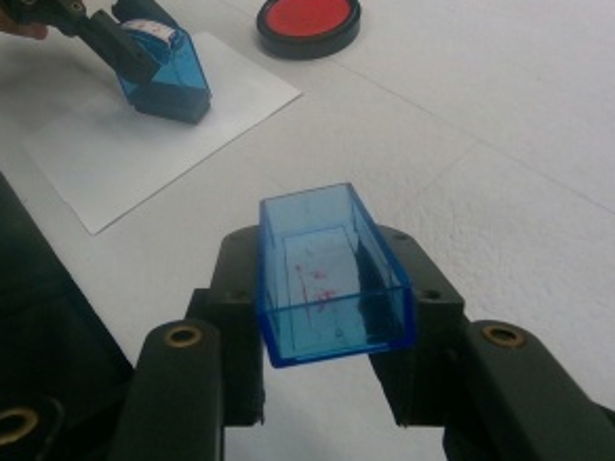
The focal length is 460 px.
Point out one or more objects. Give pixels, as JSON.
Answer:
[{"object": "clear blue cap", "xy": [333, 272]}]

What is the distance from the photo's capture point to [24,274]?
0.229 metres

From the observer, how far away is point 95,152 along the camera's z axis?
0.264 m

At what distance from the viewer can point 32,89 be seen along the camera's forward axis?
305 millimetres

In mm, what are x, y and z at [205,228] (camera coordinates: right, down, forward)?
(-52, -1, 228)

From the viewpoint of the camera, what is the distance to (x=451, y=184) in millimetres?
231

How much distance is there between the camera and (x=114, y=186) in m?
0.248

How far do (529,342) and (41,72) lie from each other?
35.7 centimetres

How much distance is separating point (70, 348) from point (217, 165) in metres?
0.119

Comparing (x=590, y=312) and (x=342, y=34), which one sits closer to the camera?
(x=590, y=312)

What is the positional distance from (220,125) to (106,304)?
0.122 metres

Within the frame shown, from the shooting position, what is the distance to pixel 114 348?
202 millimetres

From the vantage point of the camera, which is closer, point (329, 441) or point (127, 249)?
point (329, 441)

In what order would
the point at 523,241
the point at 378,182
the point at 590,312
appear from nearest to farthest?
the point at 590,312, the point at 523,241, the point at 378,182

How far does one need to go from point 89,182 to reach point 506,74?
0.808 ft

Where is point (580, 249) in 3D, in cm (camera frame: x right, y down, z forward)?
(11.7, 0.8, 20.6)

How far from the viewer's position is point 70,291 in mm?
221

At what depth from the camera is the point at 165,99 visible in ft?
0.857
